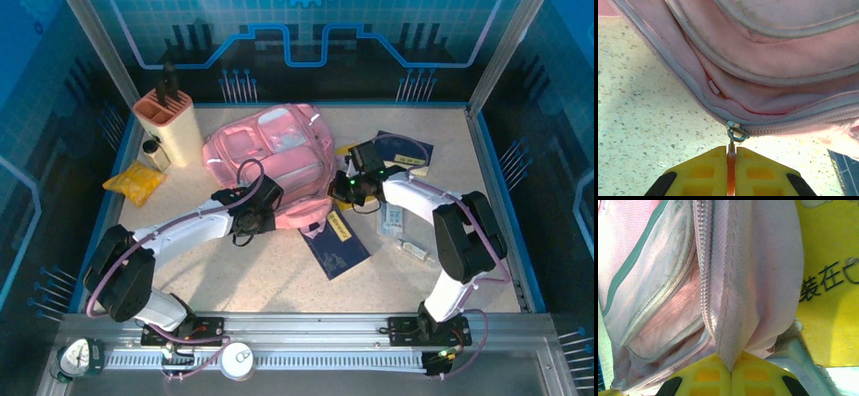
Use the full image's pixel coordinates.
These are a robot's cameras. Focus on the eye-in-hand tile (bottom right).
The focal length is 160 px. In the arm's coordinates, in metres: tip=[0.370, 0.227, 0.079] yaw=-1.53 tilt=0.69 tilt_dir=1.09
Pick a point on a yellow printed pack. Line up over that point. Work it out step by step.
Yellow printed pack: at (830, 281)
Spot straight below the gripper: (747, 347)
Gap right in the picture ≈ 0.044 m
Gap up in the picture ≈ 0.043 m
Picture right, in the arm's axes = (cos(yaw), sin(yaw)) = (cos(-1.53), sin(-1.53)) = (0.041, -0.999)
Picture up, in the arm's axes = (-sin(yaw), cos(yaw)) = (0.999, 0.041)
Move = gap right · picture right + gap up · picture up = 0.044 · (0.041, -0.999) + 0.043 · (0.999, 0.041) = (0.045, -0.042) m
Target = tip + move = (0.370, 0.227) + (0.045, -0.042) = (0.415, 0.185) m
Length of the move = √(0.045² + (-0.042)²) = 0.062 m
Lined up before moving (within 0.02 m)? 0.062 ≥ 0.02, so no
